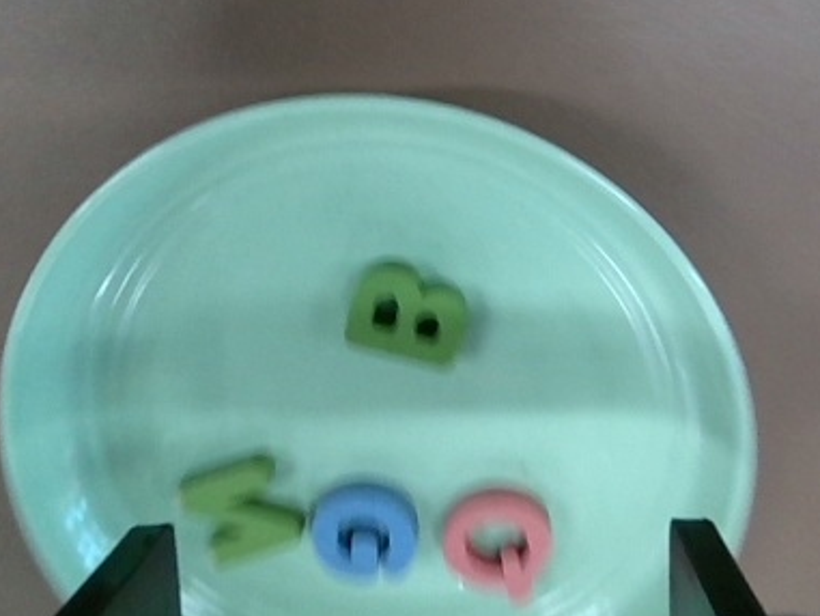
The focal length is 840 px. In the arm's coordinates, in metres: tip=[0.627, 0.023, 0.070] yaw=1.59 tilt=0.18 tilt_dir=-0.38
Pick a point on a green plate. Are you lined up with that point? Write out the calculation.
Green plate: pixel (179, 347)
Going straight down, the gripper lands at: (456, 369)
Gap right in the picture: about -0.078 m
Gap up in the picture: about 0.005 m
Picture right, in the arm's axes = (cos(yaw), sin(yaw)) = (cos(1.59), sin(1.59)) = (-0.019, 1.000)
Picture up, in the arm's axes = (-sin(yaw), cos(yaw)) = (-1.000, -0.019)
Move = gap right * picture right + gap up * picture up = -0.078 * (-0.019, 1.000) + 0.005 * (-1.000, -0.019) = (-0.004, -0.078) m
Goal = tip + move = (0.627, 0.023) + (-0.004, -0.078) = (0.623, -0.055) m
Distance to move = sqrt((-0.004)^2 + (-0.078)^2) = 0.078 m
Lined up (within 0.02 m)? 0.078 >= 0.02, so no
